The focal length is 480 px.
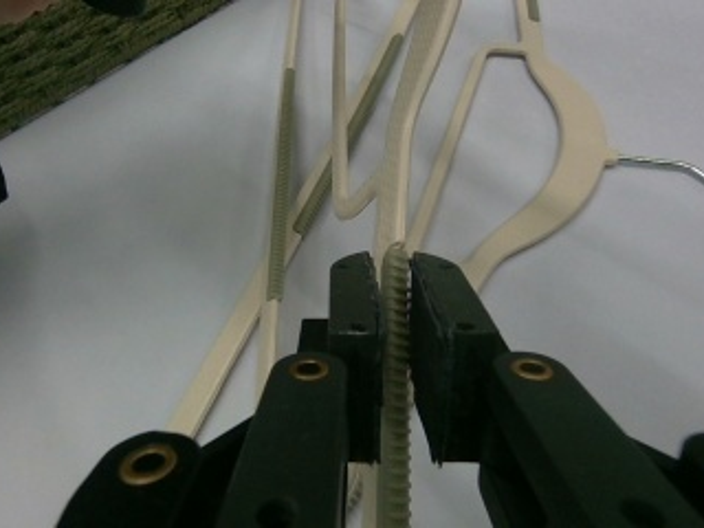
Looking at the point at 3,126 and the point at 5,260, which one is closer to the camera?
the point at 5,260

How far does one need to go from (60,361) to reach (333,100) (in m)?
0.182

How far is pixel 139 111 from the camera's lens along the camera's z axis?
28.7 centimetres

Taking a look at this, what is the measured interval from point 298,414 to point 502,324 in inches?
5.04

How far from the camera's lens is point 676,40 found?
0.247 meters

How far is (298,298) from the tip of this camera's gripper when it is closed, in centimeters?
8.7

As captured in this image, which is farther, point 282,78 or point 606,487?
point 282,78

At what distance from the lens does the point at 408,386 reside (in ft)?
0.292

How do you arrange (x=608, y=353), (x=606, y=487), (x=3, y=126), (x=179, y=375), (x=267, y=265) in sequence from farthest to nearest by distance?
(x=3, y=126) > (x=267, y=265) > (x=179, y=375) > (x=608, y=353) > (x=606, y=487)

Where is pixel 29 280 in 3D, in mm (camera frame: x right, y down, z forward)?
(-151, 8, 222)

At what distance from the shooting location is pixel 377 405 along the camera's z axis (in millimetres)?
80

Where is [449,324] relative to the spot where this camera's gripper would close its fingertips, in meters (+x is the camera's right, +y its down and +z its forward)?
(0.008, 0.003, -0.036)

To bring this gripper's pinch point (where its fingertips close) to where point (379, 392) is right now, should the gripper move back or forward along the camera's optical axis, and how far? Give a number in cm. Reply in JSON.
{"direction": "back", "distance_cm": 3.1}

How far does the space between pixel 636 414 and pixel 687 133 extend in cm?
13.6

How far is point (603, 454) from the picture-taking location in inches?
2.12

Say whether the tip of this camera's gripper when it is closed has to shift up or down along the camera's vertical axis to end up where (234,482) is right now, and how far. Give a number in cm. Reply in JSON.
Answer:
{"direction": "down", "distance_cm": 1.7}

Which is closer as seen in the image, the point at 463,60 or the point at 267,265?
the point at 267,265

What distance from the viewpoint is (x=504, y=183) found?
0.211 meters

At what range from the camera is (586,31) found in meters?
0.263

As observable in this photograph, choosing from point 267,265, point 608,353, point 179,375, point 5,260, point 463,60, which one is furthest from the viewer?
point 463,60

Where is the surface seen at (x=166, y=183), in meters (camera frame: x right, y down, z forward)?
(-0.096, -0.042, 0.246)

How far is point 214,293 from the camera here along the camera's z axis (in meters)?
0.201

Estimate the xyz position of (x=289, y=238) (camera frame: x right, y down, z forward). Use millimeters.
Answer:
(-27, -11, 208)

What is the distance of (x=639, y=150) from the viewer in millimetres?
210

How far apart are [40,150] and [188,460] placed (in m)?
0.291

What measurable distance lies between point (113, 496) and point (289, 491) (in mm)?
20

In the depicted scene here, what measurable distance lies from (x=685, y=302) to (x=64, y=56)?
1.144 ft
